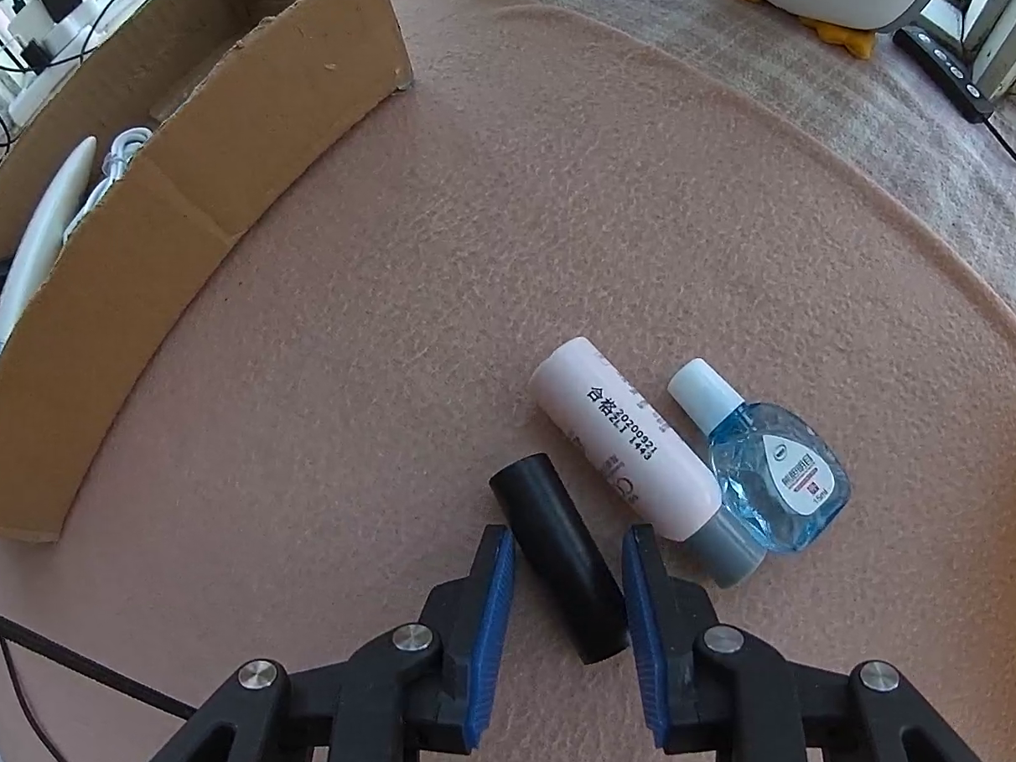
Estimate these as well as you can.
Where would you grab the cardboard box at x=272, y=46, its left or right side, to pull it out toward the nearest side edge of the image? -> left
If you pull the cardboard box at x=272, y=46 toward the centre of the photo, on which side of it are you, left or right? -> right
